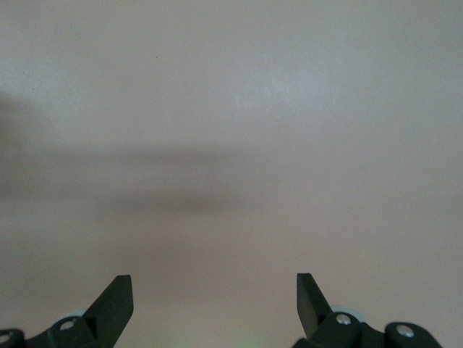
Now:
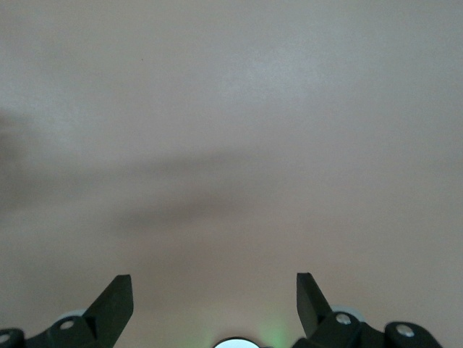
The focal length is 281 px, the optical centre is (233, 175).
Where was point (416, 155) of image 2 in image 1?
[425, 199]
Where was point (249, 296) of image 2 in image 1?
[230, 319]
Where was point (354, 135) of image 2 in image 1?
[365, 169]
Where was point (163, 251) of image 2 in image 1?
[148, 259]
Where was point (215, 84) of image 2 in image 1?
[230, 94]
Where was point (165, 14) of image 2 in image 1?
[188, 13]
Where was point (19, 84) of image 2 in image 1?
[21, 61]
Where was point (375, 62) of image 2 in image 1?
[398, 97]
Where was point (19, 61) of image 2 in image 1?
[25, 37]
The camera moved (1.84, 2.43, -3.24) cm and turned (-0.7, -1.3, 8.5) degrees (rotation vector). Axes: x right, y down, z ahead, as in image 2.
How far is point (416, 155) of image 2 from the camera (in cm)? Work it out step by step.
Same point in image 1: (425, 199)
Lens distortion: small
With the camera's turn undone = (425, 199) rotated by (0.7, 1.3, -8.5) degrees = (436, 166)
Parallax in x = 436 - 416 = 20 px
Pixels from centre = 436 - 233 = 203 px
Depth = (focal length * move right - pixels from centre * move ahead) / parallax = (281 * 1.84 - 203 * (-3.24)) / 20 = (517.04 - (-657.72)) / 20 = 1174.76 / 20 = 58.7 cm
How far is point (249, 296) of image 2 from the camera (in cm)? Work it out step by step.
Same point in image 1: (230, 319)
Lens distortion: small
With the camera's turn undone = (230, 319) rotated by (0.7, 1.3, -8.5) degrees = (257, 313)
Parallax in y = 313 - 296 = 17 px
Pixels from centre = 313 - 175 = 138 px
Depth = (focal length * move down - pixels from centre * move ahead) / parallax = (281 * 2.43 - 138 * (-3.24)) / 17 = (682.83 - (-447.12)) / 17 = 1129.95 / 17 = 66.5 cm
